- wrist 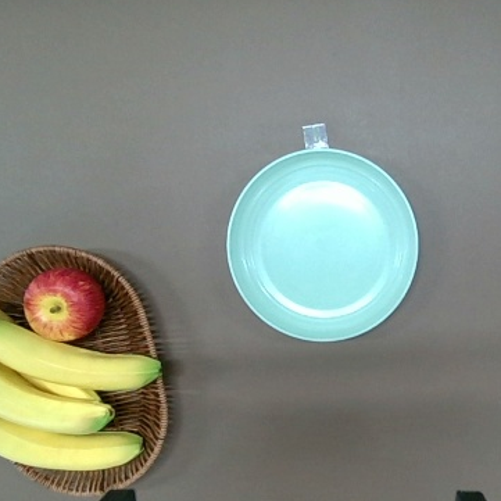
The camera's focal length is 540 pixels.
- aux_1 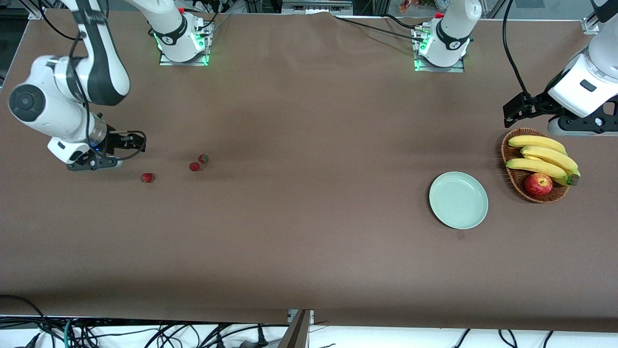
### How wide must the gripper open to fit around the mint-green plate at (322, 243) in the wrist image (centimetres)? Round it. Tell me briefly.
Looks like 20 cm.

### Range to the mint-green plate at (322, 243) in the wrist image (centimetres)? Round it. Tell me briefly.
57 cm, roughly.

